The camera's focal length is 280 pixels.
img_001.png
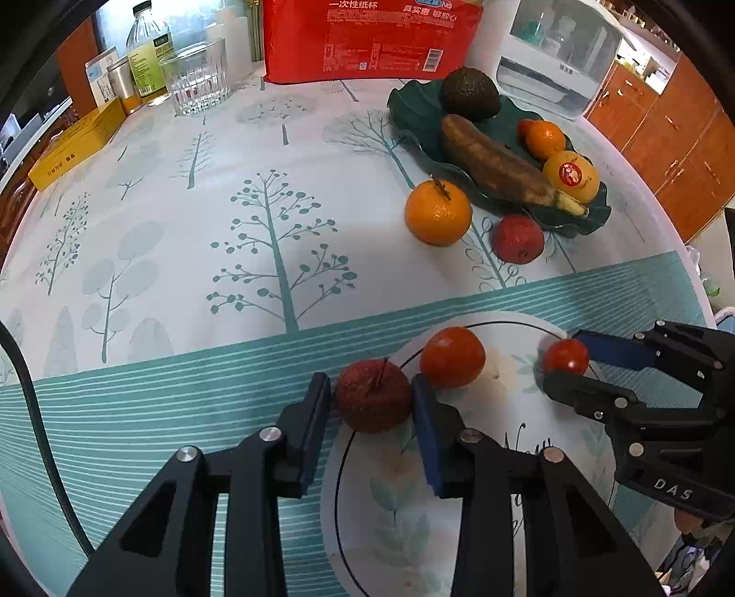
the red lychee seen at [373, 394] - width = 3.1 centimetres
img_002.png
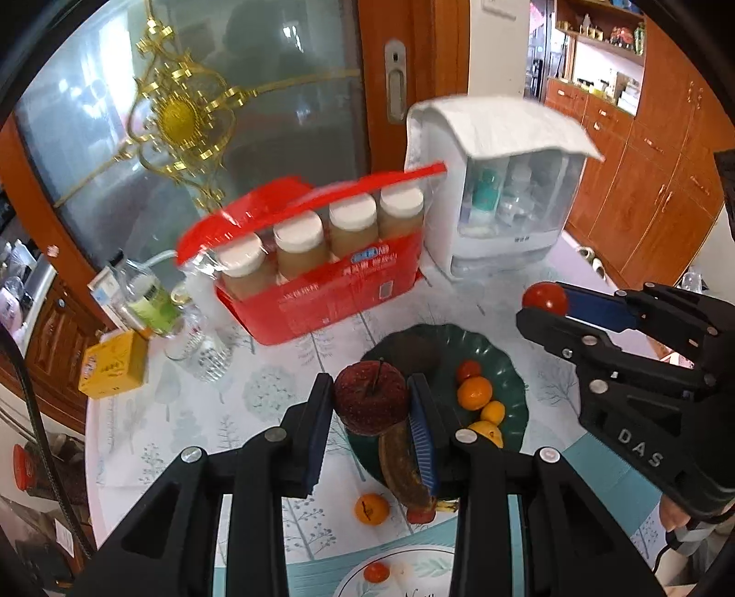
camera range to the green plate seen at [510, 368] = 35.2 centimetres
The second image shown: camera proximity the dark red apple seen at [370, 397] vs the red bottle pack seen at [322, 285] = The dark red apple
